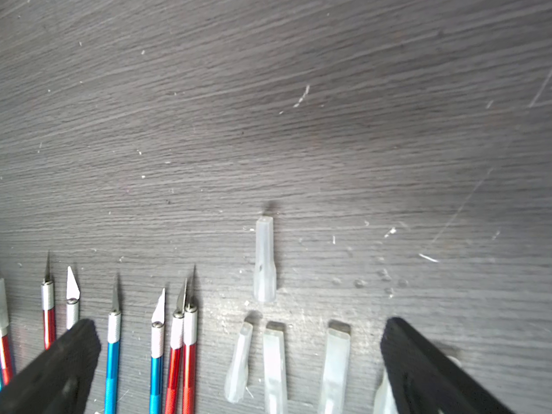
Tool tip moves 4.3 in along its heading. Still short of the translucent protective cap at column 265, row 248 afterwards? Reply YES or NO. NO
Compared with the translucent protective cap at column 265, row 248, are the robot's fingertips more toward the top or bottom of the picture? bottom
